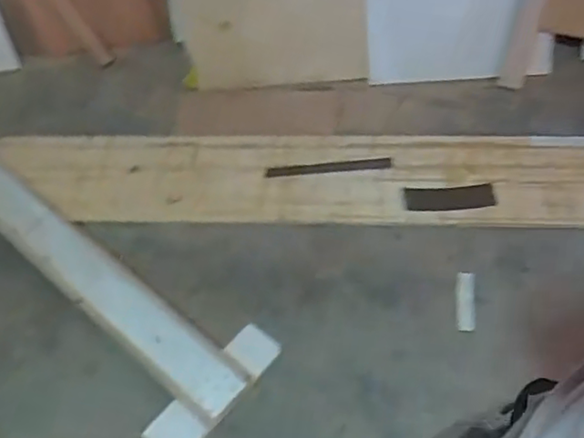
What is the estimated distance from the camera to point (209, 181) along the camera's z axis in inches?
75.00

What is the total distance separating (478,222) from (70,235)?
1.127m

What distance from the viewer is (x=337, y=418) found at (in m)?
1.476

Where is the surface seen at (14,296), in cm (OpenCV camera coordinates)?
(-73.3, 20.5, 175.7)

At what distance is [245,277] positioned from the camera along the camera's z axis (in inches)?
67.09

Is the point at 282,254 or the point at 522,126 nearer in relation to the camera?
the point at 282,254

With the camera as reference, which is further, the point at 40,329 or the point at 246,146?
the point at 246,146

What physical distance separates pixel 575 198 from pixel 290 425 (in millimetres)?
1036

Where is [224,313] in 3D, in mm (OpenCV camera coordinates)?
(-173, 246, 1672)

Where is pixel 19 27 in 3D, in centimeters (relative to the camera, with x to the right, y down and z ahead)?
(-92.8, -65.6, 226.1)

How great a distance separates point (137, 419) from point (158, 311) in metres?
0.257

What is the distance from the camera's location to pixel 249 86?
6.740ft

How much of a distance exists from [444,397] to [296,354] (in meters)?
0.370

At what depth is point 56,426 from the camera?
1.557 metres

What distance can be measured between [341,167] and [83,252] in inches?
29.77

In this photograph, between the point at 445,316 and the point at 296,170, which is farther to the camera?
the point at 296,170

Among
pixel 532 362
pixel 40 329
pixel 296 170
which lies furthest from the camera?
pixel 296 170

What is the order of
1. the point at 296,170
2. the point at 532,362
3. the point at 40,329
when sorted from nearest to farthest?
the point at 532,362 → the point at 40,329 → the point at 296,170

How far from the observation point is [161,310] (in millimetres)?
1618

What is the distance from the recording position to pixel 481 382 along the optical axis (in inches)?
58.91

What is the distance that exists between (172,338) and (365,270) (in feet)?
1.707

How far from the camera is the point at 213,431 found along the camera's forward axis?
1479 mm

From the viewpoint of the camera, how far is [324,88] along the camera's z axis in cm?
208.1
